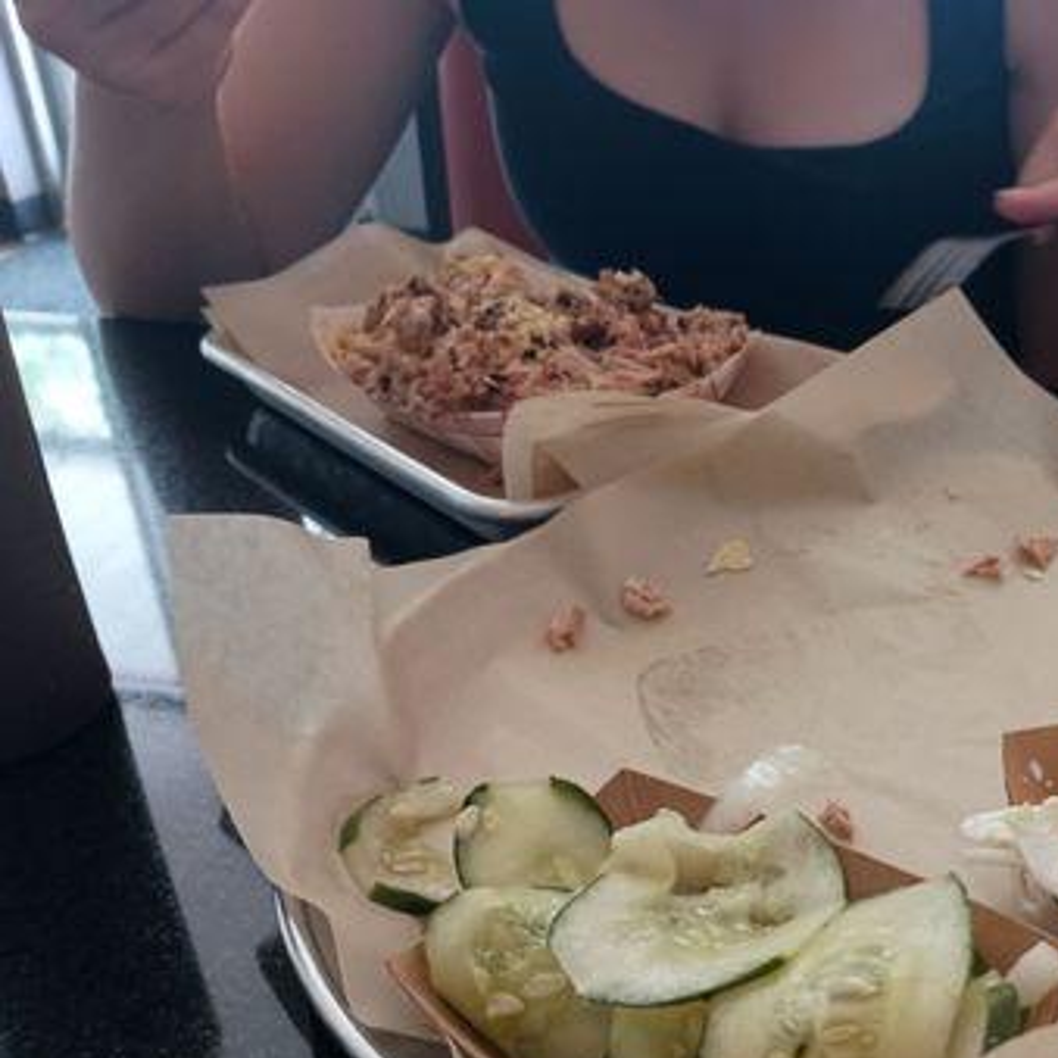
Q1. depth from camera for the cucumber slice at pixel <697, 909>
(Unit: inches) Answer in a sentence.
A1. The cucumber slice at pixel <697, 909> appears at a camera distance of 21.4 in.

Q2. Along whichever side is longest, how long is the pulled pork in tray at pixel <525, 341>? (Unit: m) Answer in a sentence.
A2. At its longest, the pulled pork in tray at pixel <525, 341> measures roughly 0.137 m.

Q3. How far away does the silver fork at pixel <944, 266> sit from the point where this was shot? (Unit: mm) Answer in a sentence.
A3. Measured from the camera, the silver fork at pixel <944, 266> is 978 mm away.

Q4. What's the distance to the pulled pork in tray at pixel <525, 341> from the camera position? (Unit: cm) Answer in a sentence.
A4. From where the picture was taken, the pulled pork in tray at pixel <525, 341> is about 80.9 cm away.

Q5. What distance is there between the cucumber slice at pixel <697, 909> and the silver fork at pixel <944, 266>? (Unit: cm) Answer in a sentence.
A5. The direct distance between the cucumber slice at pixel <697, 909> and the silver fork at pixel <944, 266> works out to 48.4 cm.

